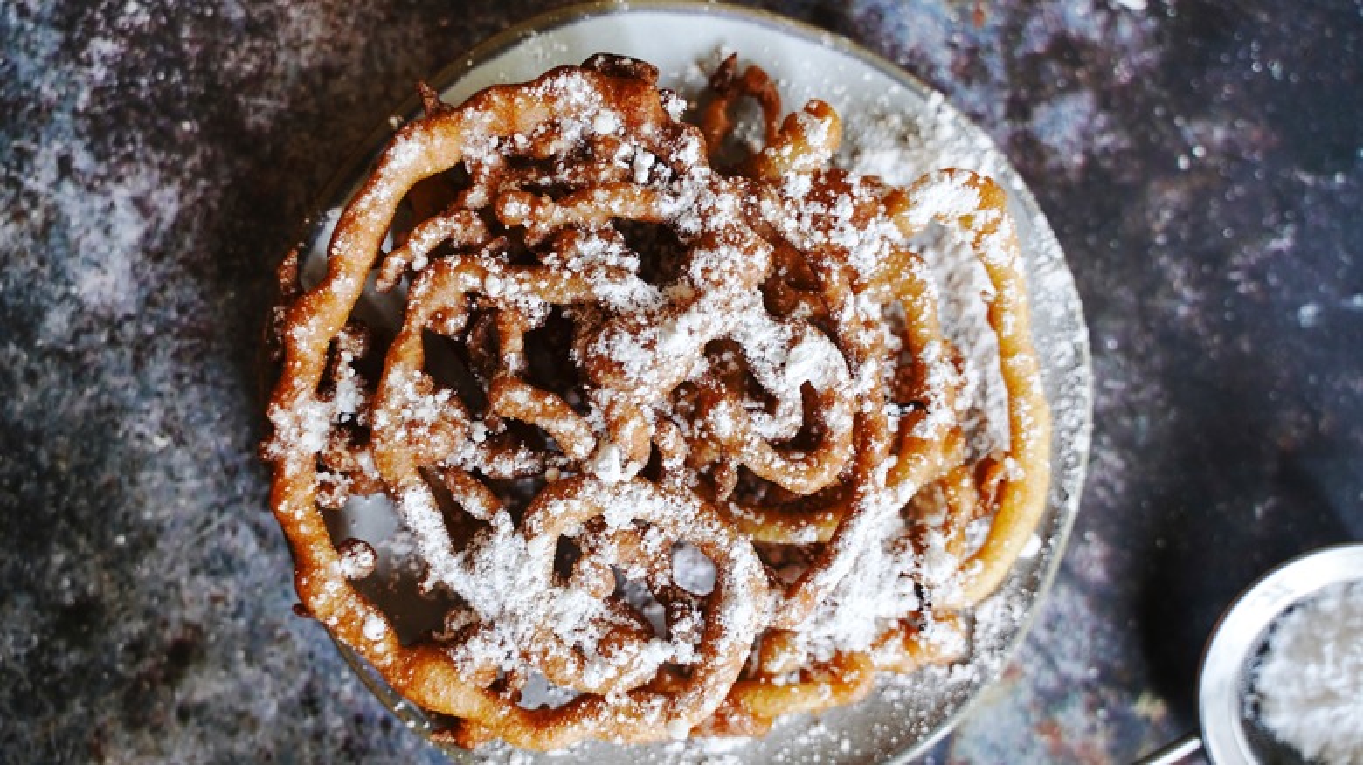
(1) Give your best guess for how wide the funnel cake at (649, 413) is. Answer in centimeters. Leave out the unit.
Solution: 18.0
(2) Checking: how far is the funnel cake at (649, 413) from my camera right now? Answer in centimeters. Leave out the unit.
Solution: 41.0
